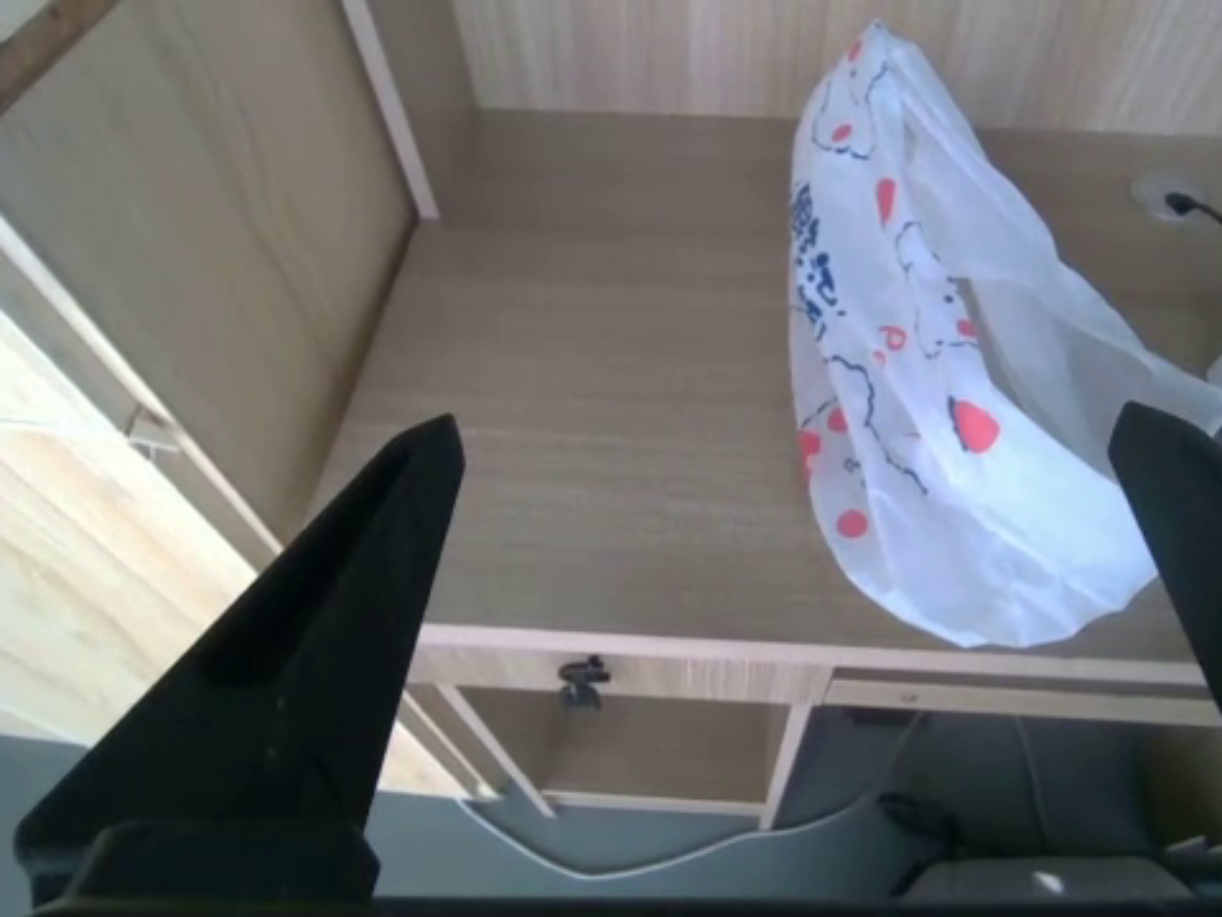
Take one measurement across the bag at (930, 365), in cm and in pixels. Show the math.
Actual size ≈ 28.8 cm
Opposite edges: (792, 210), (1134, 595)
Size in the image = √((1134 − 792)² + (595 − 210)²) = 515 px
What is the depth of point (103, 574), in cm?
54.5
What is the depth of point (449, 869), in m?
1.033
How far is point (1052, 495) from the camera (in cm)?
39.0
